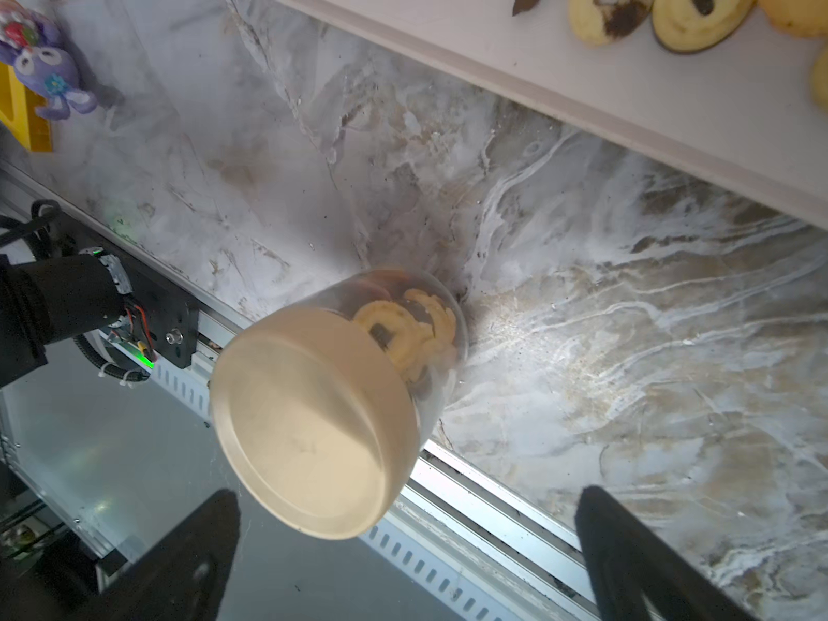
**Question:** Quick one: depth of the beige round lid? In centimeters, please.
**Answer:** 11.6 cm.

**Question:** How wide should I open the fingers to get around the beige round lid? In centimeters, please.
**Answer:** 7.3 cm.

